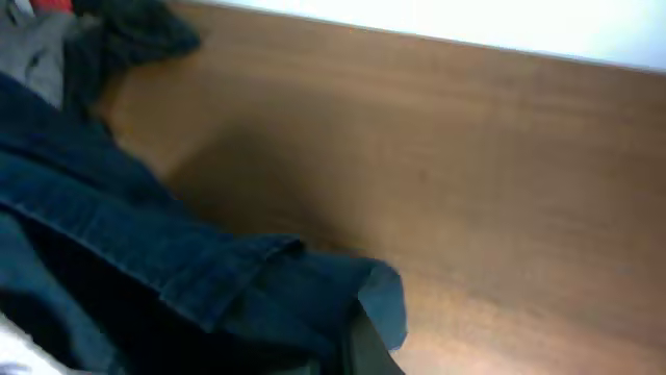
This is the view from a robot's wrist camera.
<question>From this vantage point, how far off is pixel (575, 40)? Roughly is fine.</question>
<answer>It's 0.53m away.</answer>
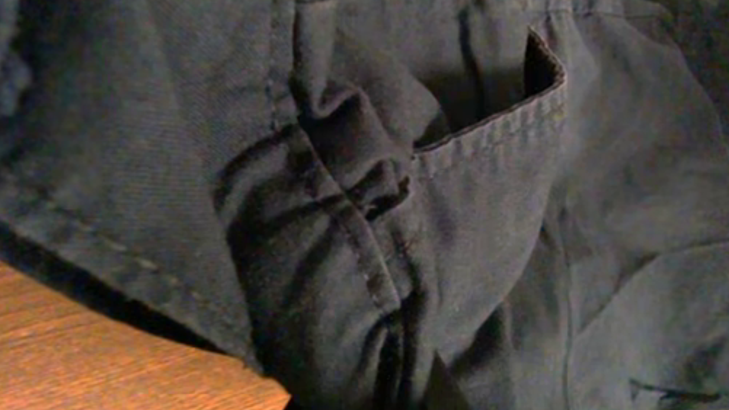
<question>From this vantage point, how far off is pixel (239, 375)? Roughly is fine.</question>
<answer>It's 0.20m away.</answer>
